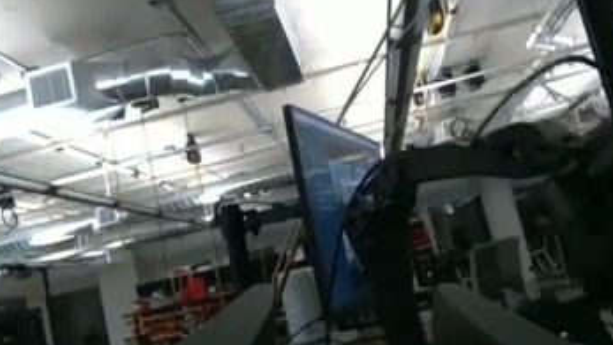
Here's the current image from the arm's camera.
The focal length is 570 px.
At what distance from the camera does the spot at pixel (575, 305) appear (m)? 0.492 m
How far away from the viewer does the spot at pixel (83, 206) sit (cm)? 604.3 cm
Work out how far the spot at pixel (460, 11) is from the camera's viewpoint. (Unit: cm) 449.1 cm
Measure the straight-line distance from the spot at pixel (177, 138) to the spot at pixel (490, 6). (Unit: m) 3.134 m
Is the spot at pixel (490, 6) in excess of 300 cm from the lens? yes
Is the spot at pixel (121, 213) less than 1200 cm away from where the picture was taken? yes
